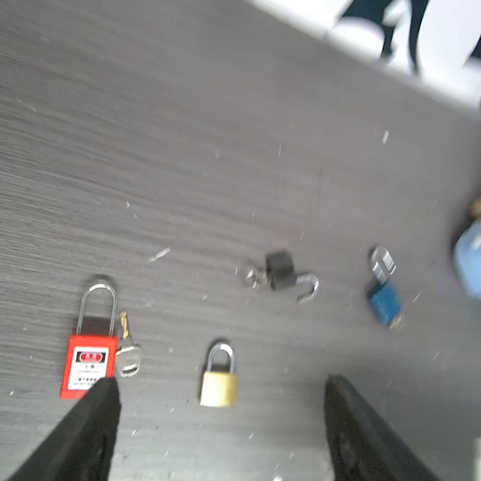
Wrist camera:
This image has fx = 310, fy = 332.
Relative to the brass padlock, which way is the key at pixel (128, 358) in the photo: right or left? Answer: left
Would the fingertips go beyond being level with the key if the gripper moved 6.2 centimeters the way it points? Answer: no
